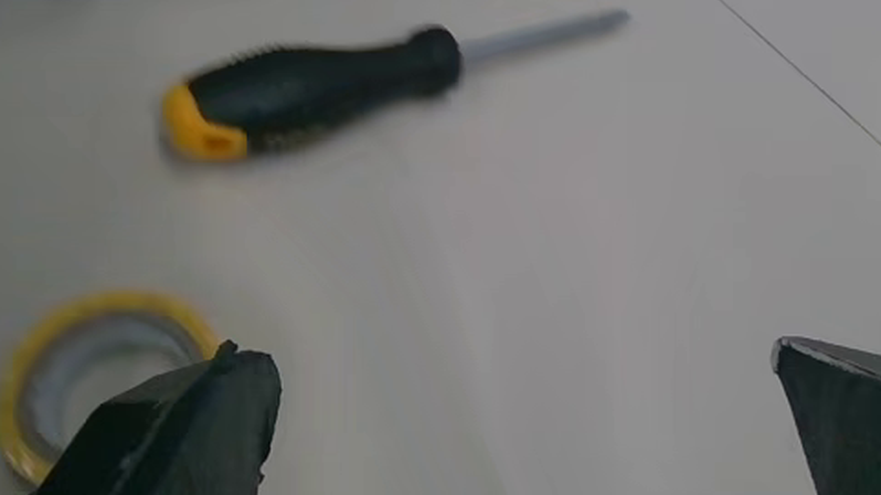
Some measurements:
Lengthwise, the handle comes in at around 3.3 inches.
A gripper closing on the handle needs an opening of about 0.9 inches.
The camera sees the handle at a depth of 7.3 inches.
